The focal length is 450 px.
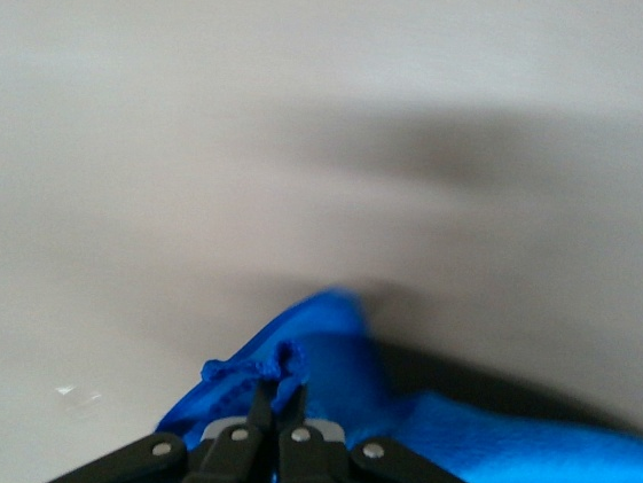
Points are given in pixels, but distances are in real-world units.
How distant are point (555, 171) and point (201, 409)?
0.181m

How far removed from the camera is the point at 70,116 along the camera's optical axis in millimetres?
274

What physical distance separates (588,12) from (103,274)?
0.309 m

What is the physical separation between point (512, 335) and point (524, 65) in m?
0.131

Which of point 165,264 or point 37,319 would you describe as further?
point 37,319

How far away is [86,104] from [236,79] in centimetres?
10.4

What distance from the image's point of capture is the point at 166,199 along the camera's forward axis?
269 mm

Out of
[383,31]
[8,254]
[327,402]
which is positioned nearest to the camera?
[327,402]

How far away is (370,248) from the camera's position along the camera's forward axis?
0.240m

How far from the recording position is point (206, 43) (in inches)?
9.29

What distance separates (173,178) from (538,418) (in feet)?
0.805

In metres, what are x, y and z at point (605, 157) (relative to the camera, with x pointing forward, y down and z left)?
(0.198, -0.037, -0.126)

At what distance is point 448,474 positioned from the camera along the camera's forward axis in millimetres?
101

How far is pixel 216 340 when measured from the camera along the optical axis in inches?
11.31

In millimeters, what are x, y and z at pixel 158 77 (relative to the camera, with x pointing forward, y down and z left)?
(249, -93, 93)

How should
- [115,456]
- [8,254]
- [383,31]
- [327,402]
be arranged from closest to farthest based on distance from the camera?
[115,456] < [327,402] < [383,31] < [8,254]

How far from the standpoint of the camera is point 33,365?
1.140 feet

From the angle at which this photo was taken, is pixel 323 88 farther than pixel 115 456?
Yes

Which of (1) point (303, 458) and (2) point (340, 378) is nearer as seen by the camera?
(1) point (303, 458)

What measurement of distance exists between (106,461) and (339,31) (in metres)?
0.200

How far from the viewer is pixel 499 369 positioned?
0.778 ft

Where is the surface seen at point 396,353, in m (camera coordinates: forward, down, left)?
(0.253, 0.064, -0.042)

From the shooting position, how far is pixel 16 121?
288 mm
